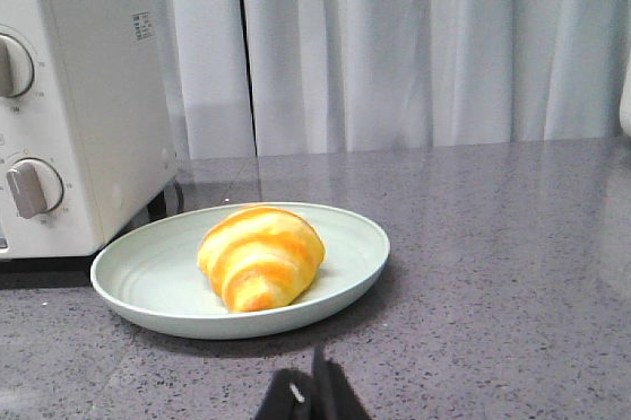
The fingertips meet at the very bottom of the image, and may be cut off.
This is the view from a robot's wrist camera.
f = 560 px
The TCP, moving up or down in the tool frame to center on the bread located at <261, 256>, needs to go 4.5 centimeters down.
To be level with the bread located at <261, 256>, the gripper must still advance 21.2 centimeters.
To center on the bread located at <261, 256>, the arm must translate left.
